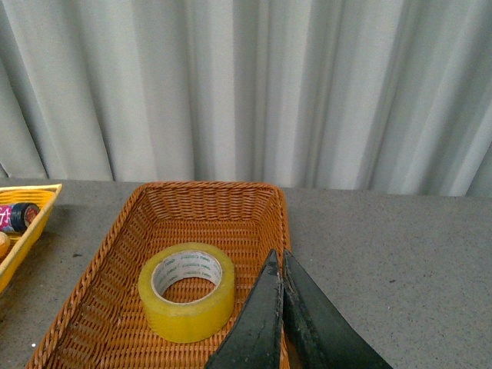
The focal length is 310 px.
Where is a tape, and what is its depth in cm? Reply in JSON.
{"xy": [188, 322], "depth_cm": 31.7}
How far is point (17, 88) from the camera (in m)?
0.564
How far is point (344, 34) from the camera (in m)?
0.517
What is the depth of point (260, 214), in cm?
51.6
